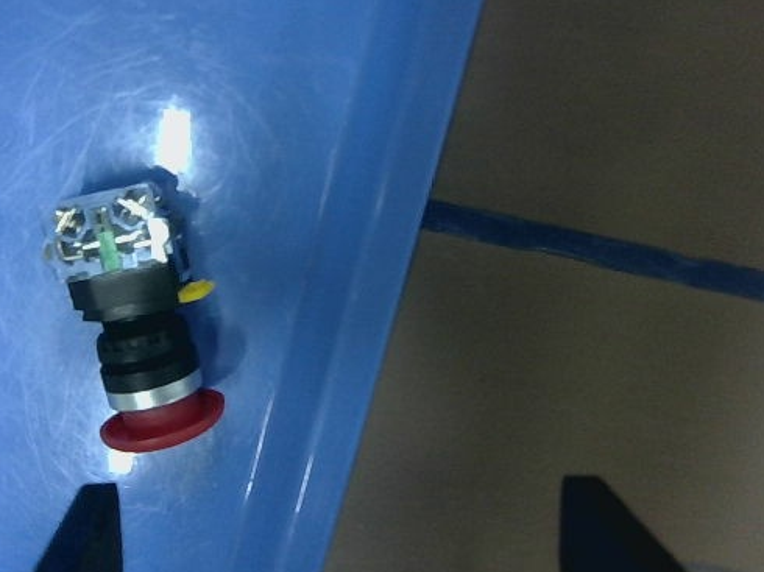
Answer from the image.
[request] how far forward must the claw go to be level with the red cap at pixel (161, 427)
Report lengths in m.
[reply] 0.041 meters
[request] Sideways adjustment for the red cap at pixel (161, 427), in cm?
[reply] left 4.5 centimeters
